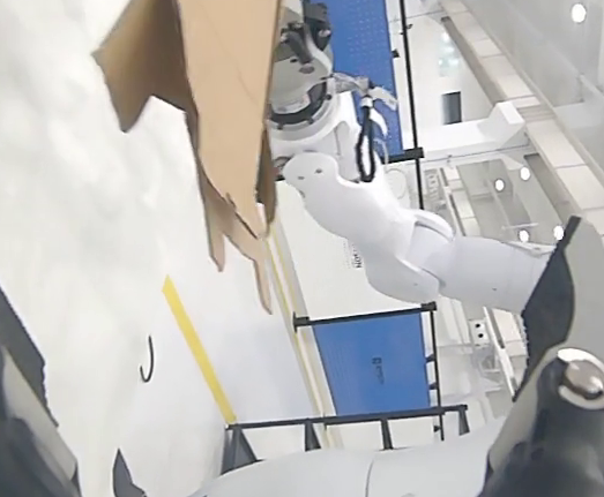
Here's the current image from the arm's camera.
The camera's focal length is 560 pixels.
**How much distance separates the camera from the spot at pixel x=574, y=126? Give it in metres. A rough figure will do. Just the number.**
5.8

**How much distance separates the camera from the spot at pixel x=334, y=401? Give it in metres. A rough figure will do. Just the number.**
5.2

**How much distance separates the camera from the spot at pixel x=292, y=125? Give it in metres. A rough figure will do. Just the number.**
0.4

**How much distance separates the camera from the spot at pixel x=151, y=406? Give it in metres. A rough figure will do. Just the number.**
1.9

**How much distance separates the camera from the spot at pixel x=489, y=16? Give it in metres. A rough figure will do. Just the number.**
6.4

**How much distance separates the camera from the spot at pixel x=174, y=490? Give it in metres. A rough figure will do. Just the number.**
2.0

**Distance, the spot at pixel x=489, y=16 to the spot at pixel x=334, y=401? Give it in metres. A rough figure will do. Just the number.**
4.7

